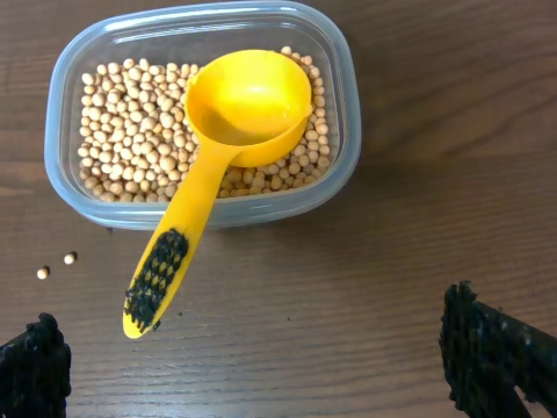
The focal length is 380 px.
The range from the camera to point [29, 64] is twenty-seven centimetres.
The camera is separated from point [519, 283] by twenty-four centimetres.
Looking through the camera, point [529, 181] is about twenty-six centimetres away.
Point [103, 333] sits twenty-three centimetres from the camera.
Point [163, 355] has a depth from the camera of twenty-three centimetres.
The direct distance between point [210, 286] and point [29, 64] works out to twenty-two centimetres.
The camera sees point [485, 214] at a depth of twenty-five centimetres.
